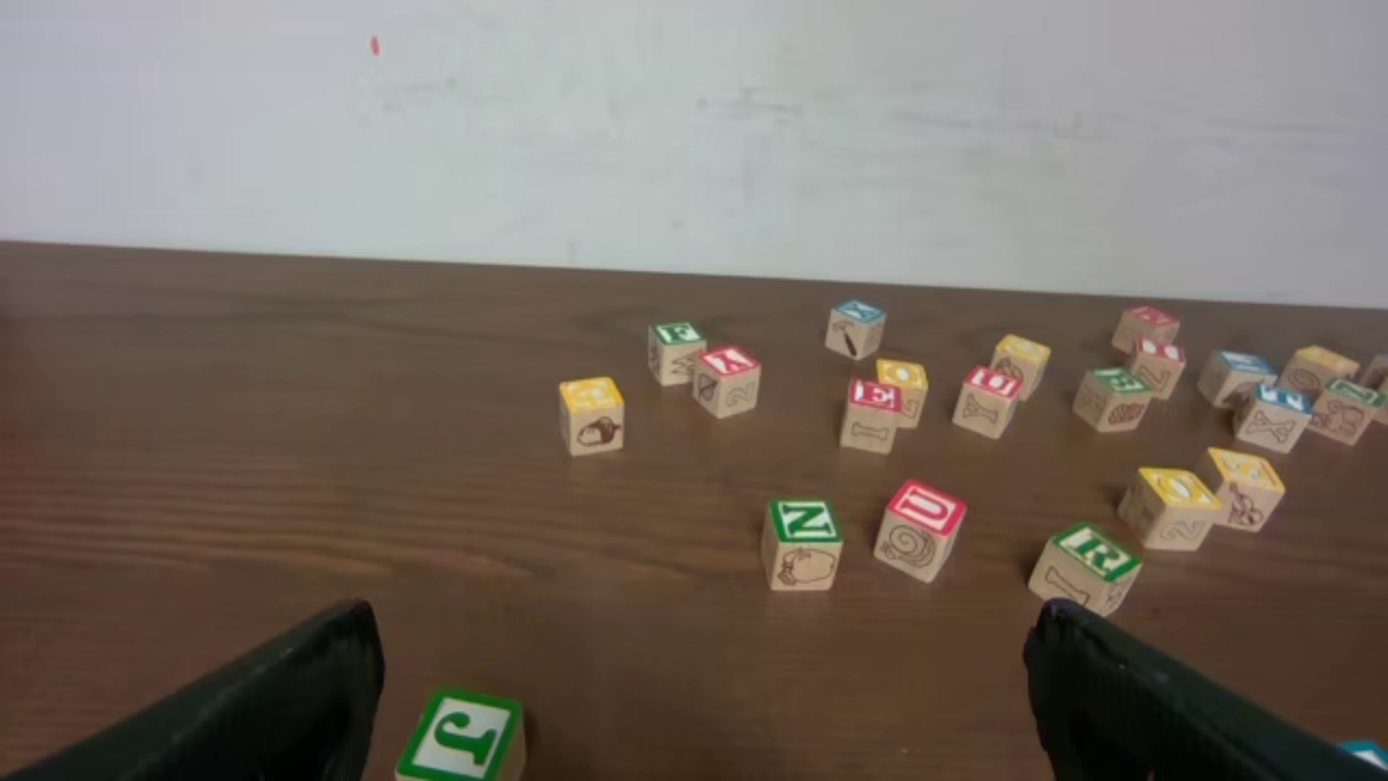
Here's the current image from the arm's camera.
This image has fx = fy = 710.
### If the robot must leave behind whichever item appears nearer the top of the photo, which of the block at <469, 734> or the cube at <922, 517> does it take?
The block

### If a reach ended at the cube at <922, 517> instead of the block at <469, 734>, which way must the arm go to fix it, right or left?
Left

### When passing the cube at <922, 517> over to the block at <469, 734>, does the object travel rightward in the photo?
No

### In a depth map coloured red for near and blue for far, would the block at <469, 734> be redder than the cube at <922, 517>?
Yes

